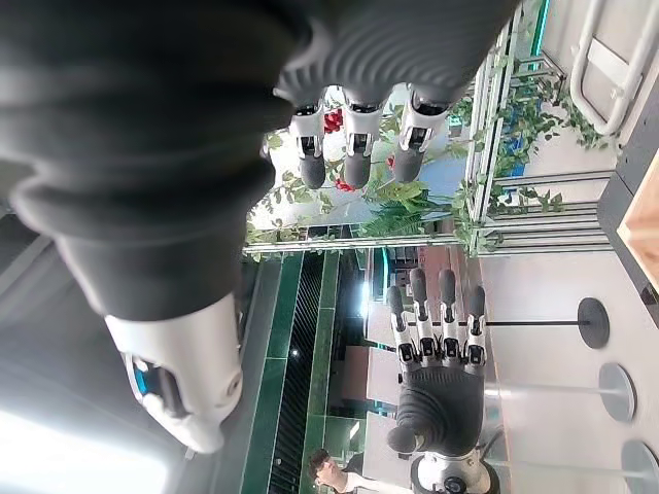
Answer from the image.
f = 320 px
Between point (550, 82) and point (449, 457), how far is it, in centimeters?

177.3cm

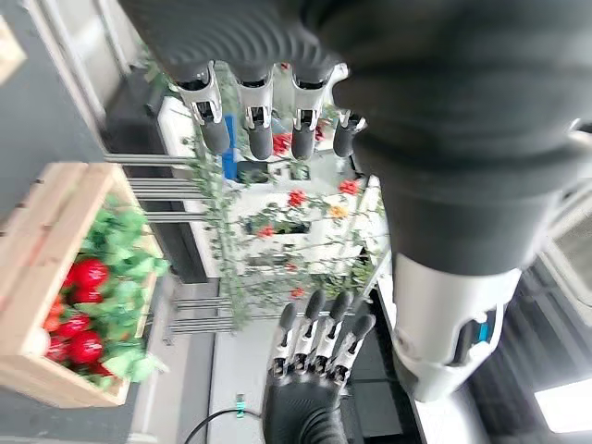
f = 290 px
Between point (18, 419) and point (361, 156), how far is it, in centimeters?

67.0cm

